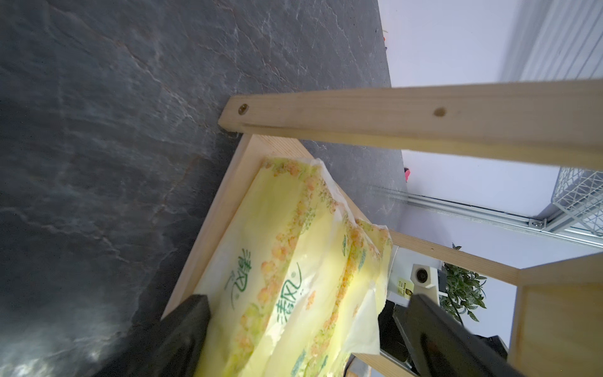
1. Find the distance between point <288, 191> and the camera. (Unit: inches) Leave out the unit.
4.3
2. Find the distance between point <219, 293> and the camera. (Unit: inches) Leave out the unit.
3.8
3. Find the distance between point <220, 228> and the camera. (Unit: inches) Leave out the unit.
4.6
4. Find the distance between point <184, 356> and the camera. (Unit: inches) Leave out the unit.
3.1
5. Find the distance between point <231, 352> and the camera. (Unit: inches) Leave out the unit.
3.3
